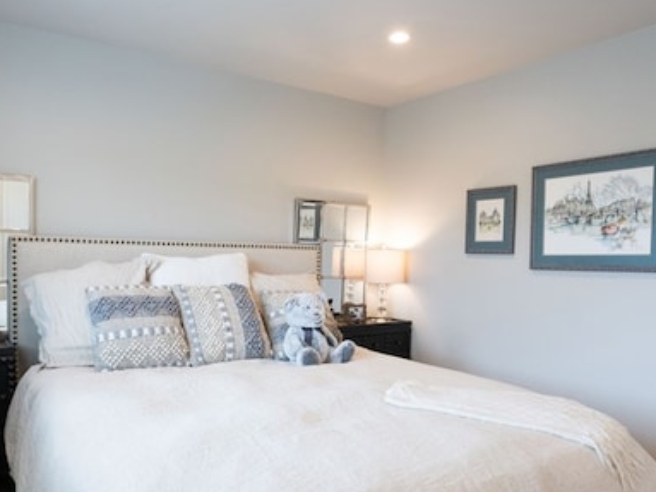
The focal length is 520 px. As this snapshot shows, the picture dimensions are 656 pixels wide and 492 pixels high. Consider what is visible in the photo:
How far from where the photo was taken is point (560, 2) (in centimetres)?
268

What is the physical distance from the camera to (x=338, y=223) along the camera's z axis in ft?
13.6

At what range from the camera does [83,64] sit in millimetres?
3026

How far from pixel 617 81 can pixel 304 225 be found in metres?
2.11

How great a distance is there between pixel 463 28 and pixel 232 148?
5.33 feet

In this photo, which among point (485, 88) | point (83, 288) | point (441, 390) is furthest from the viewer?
point (485, 88)

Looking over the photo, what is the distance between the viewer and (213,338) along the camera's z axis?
8.15ft

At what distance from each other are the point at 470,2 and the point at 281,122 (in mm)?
1615

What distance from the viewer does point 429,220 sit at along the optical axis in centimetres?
406

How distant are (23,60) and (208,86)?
3.69 feet

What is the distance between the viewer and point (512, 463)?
147cm

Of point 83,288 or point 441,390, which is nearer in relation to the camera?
point 441,390

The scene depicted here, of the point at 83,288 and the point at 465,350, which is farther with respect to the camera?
the point at 465,350

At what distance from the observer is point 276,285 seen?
315 cm

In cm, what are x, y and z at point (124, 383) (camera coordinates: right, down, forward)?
(-83, 56, 202)

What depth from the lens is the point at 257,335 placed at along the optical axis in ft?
8.63

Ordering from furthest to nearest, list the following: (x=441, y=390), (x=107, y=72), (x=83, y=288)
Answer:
(x=107, y=72), (x=83, y=288), (x=441, y=390)

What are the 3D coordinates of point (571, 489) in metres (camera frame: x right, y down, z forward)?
(0.68, 0.69, 1.51)

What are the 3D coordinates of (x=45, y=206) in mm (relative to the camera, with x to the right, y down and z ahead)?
(-1639, -227, 2888)

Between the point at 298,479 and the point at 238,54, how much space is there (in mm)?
2750

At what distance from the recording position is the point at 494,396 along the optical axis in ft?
6.37

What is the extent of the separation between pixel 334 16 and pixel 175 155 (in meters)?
1.33

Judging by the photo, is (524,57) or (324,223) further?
(324,223)
